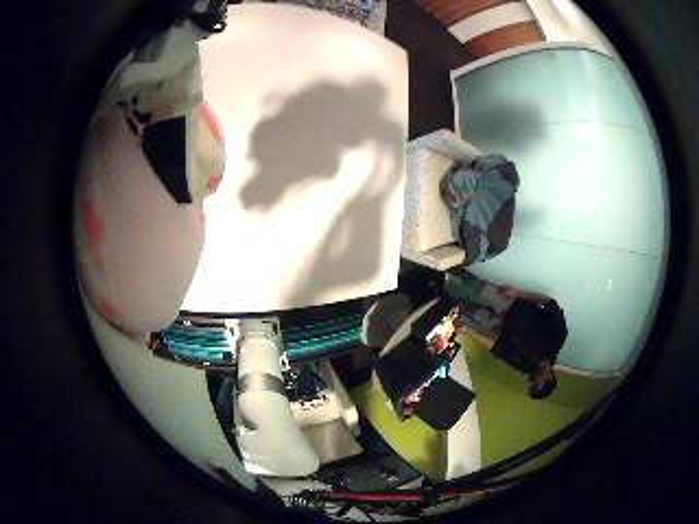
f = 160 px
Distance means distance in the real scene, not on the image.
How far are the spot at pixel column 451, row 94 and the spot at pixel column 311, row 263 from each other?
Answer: 114.8 in
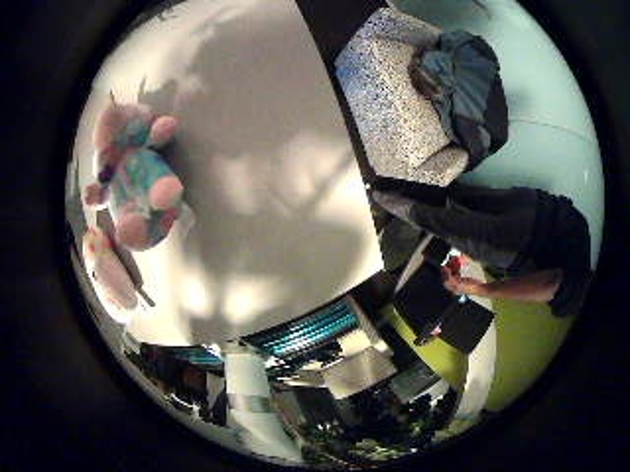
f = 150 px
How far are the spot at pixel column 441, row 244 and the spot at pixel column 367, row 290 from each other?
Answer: 39.6 in
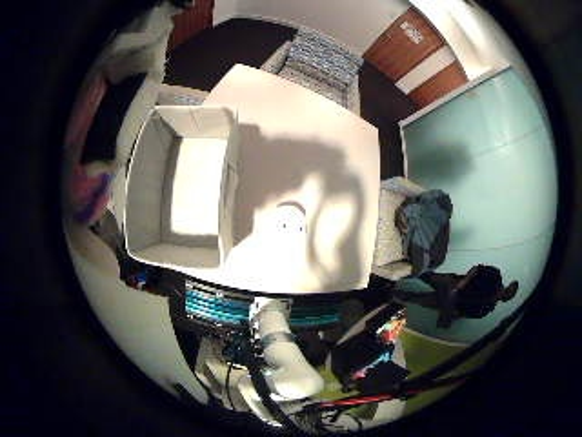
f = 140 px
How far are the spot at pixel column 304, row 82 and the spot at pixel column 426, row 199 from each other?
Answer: 62.4 in
